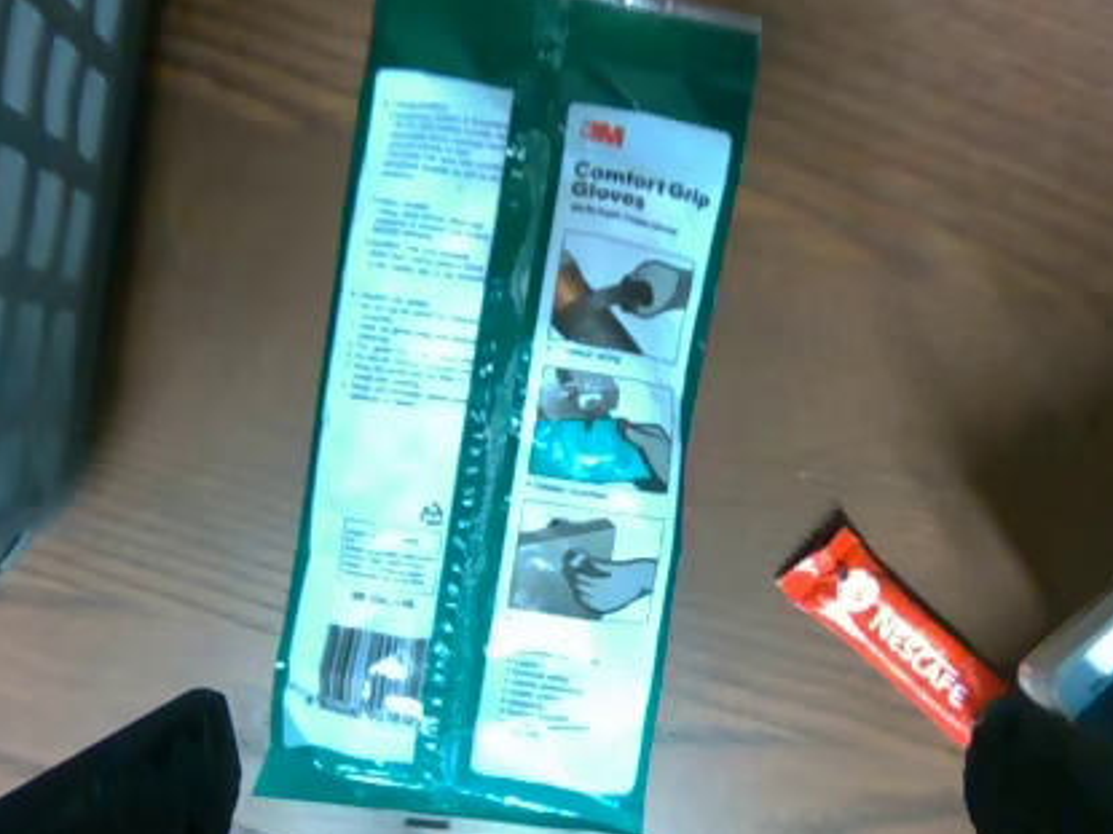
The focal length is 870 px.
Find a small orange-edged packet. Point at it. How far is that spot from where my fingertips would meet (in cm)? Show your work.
Where the fingertips would meet: at (587, 740), depth ≈ 9.5 cm
Small orange-edged packet: at (838, 580), depth ≈ 32.6 cm
Forward = object depth - fingertip depth = 32.6 - 9.5 = 23.1 cm
Right of the fingertips ≈ 9.2 cm
Down from the fingertips ≈ 2.2 cm
Total distance = √(forward² + right² + down²) = √(23.1² + 9.2² + 2.2²) = 25.0 cm
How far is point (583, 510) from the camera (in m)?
0.307
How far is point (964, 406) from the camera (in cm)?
33.1
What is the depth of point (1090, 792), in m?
0.072
